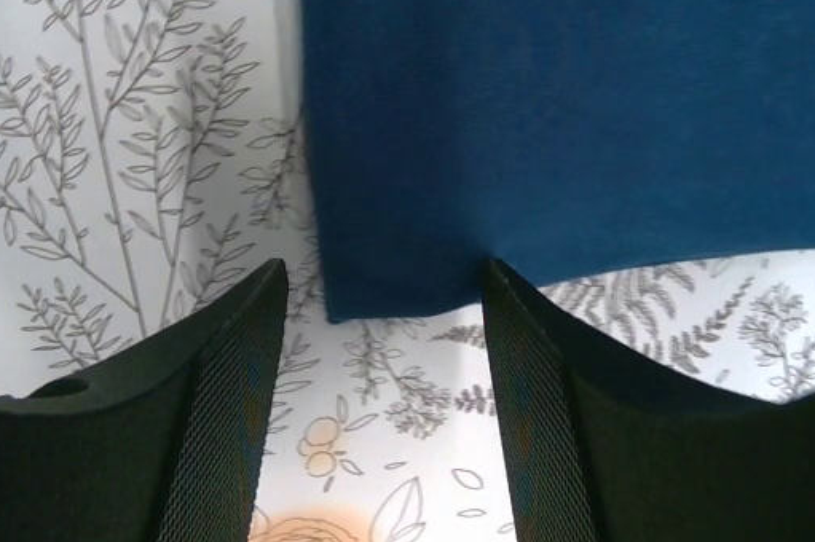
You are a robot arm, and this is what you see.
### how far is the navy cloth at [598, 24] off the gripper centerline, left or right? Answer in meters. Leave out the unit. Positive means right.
0.052

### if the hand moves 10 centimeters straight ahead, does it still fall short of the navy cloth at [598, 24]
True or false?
false

